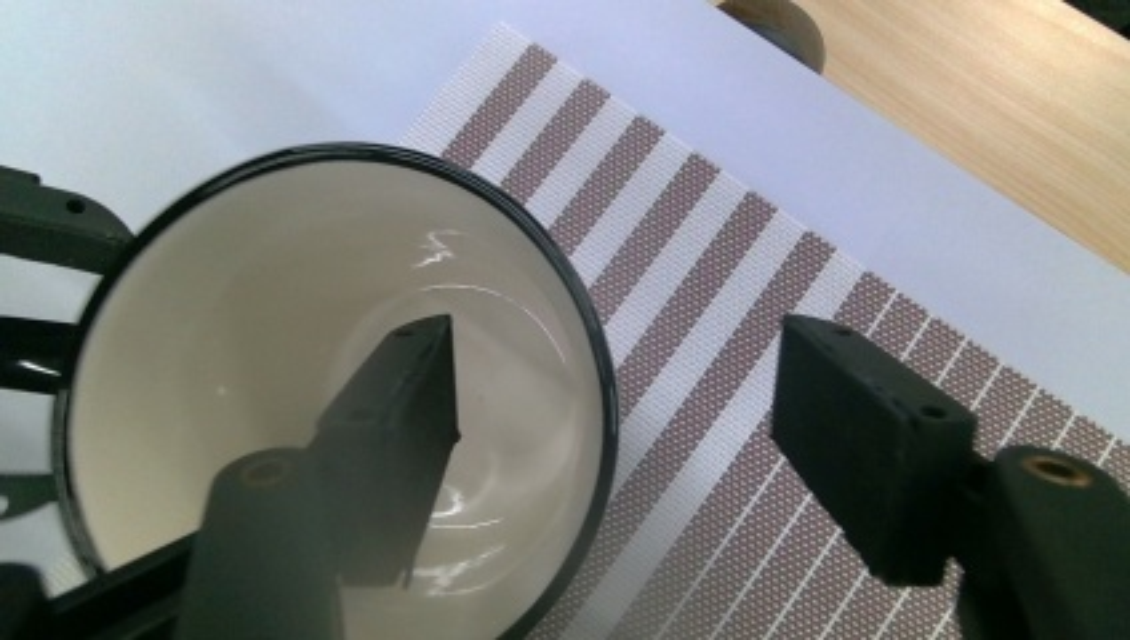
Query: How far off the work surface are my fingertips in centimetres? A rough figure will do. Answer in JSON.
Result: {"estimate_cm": 7}
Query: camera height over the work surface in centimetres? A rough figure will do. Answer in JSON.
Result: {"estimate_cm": 19}
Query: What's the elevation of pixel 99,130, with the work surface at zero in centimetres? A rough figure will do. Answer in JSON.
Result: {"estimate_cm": 0}
